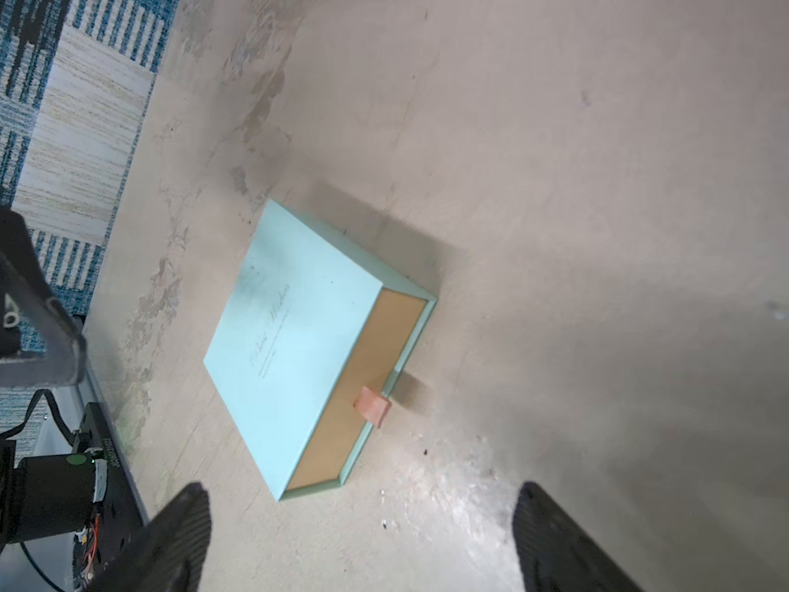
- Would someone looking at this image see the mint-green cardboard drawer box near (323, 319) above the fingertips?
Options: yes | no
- yes
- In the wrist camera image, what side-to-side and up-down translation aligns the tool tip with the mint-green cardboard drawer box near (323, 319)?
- 17 millimetres left / 5 millimetres up.
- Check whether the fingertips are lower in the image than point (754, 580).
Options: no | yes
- no
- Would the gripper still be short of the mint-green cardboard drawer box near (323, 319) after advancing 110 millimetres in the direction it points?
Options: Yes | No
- No
